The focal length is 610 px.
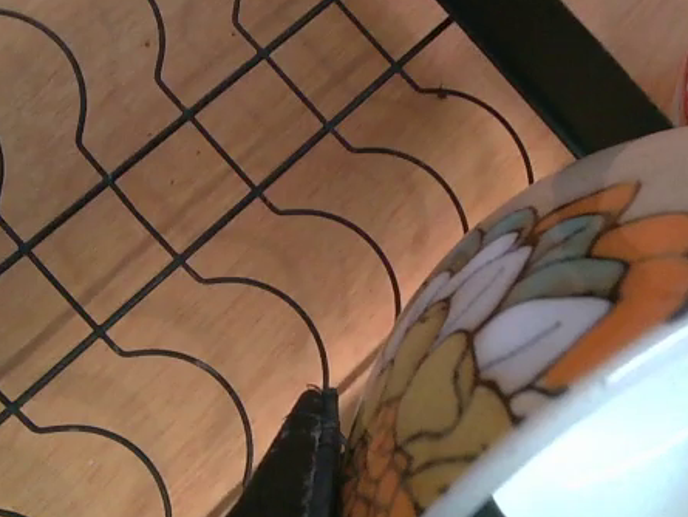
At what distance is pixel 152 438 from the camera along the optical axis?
0.229 m

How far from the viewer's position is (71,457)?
0.226 meters

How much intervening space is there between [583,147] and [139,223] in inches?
6.78

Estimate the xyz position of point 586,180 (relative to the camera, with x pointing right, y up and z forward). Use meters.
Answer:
(0.033, 0.010, 0.079)

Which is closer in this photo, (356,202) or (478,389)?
(478,389)

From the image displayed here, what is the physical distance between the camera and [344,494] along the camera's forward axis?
0.075m

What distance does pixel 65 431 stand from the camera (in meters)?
0.226

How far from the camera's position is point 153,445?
0.229 meters

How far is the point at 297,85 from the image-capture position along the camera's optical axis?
0.798ft

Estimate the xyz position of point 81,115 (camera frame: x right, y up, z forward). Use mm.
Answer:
(-101, 55, 233)

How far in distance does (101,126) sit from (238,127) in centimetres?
5.3

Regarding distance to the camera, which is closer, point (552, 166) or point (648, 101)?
point (648, 101)

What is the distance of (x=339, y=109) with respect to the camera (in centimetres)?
24.4

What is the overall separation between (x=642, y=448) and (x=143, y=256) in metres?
0.180

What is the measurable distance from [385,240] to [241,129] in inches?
2.86

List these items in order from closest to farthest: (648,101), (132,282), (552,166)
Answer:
(648,101)
(132,282)
(552,166)

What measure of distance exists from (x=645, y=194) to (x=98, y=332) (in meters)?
0.202

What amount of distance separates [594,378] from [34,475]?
0.226m

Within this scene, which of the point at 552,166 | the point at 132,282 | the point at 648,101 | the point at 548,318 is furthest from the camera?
the point at 552,166

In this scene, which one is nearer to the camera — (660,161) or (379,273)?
(660,161)

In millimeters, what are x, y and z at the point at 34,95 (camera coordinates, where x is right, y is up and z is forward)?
(-119, 63, 232)

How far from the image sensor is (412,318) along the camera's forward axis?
90 mm

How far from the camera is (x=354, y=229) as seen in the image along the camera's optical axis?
218 mm
